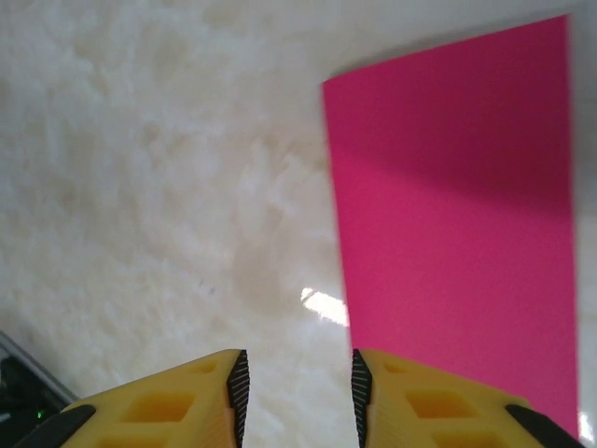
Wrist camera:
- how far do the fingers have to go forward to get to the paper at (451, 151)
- 8.0 cm.
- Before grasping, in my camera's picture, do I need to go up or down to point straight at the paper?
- Up.
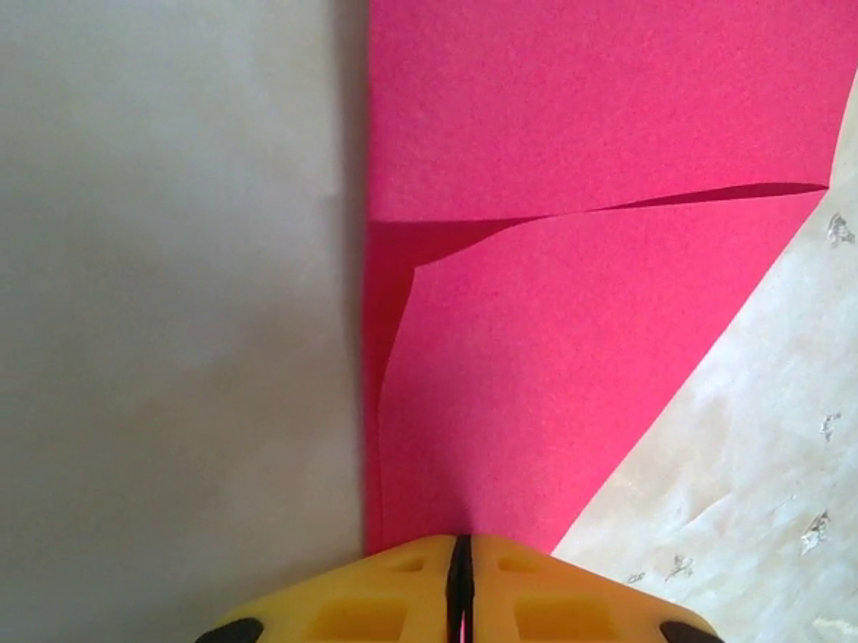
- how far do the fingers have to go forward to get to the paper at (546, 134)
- 0.9 cm.
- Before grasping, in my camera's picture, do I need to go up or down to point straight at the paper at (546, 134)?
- Up.
